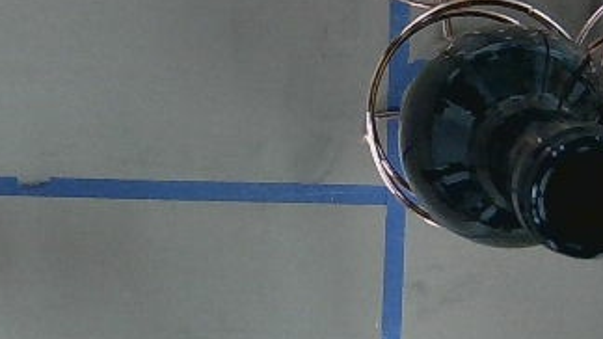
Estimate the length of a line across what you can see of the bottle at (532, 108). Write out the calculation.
Real size ≈ 6.7 cm
Edge pixels: (513, 244), (543, 32)
Size in the image = √((543 - 513)² + (244 - 32)²) = 214 px
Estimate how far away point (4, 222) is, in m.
0.43
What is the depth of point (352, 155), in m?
0.43
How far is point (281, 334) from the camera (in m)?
0.44
